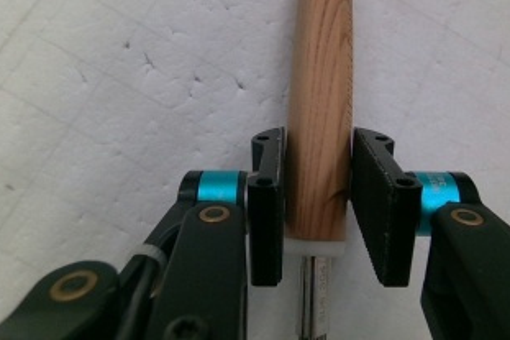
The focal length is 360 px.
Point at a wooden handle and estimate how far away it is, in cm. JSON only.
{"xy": [317, 151], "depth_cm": 9.0}
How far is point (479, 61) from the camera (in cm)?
13.7
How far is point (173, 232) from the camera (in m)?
0.071
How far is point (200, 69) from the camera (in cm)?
12.0
